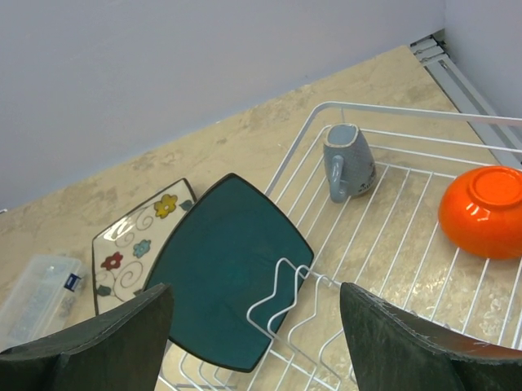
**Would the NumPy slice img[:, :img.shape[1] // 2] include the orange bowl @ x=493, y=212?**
No

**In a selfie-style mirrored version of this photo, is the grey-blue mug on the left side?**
Yes

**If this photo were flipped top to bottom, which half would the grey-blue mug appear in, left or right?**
Right

